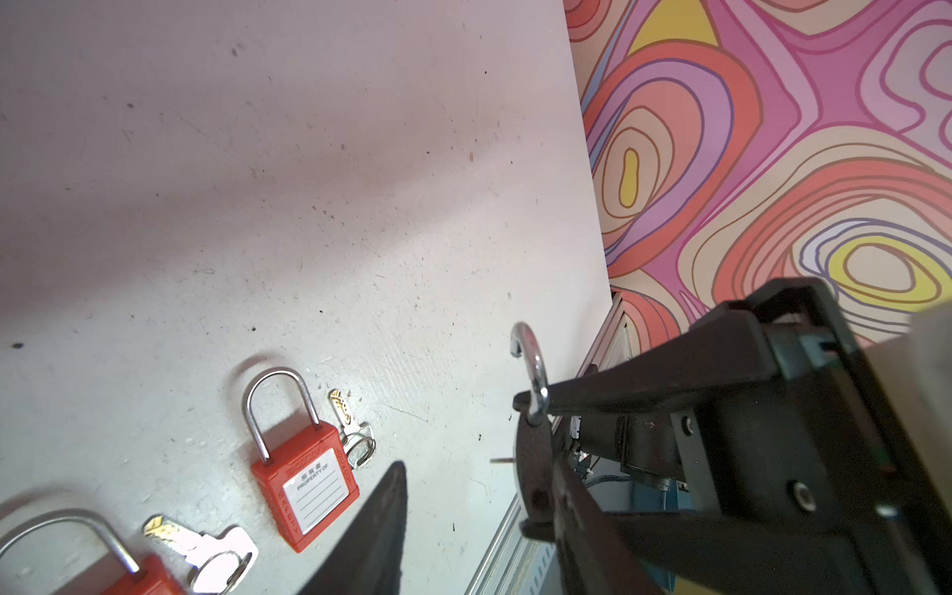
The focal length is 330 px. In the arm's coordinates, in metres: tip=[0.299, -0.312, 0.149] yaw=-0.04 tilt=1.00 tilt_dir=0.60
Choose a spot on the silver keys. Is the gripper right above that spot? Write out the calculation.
Silver keys: at (202, 549)
Going straight down, the gripper lands at: (273, 404)
Gap right in the image: about -0.028 m
Gap up in the image: about -0.056 m
Image right, in the arm's axes = (cos(yaw), sin(yaw)) = (cos(-0.04), sin(-0.04)) = (0.999, -0.040)
Image up, in the arm's axes = (-sin(yaw), cos(yaw)) = (0.040, 0.999)
Move = gap right * image right + gap up * image up = -0.028 * (0.999, -0.040) + (-0.056) * (0.040, 0.999) = (-0.030, -0.055) m
New position = tip + move = (0.299, -0.312) + (-0.030, -0.055) = (0.269, -0.367) m
Length of the move = sqrt((-0.030)^2 + (-0.055)^2) = 0.063 m
Lined up (within 0.02 m)? 0.063 >= 0.02, so no
